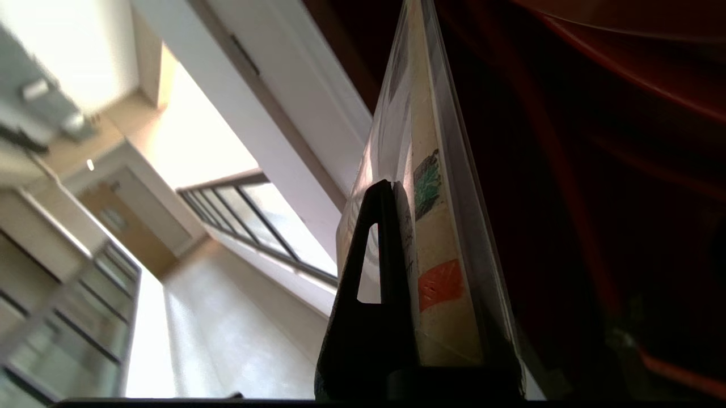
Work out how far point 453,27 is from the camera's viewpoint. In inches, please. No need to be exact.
approximately 11 inches

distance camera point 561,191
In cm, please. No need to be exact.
approximately 32 centimetres

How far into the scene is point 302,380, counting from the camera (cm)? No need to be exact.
approximately 228 centimetres

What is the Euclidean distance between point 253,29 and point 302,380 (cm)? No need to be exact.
approximately 210 centimetres

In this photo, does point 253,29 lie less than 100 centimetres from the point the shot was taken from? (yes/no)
yes

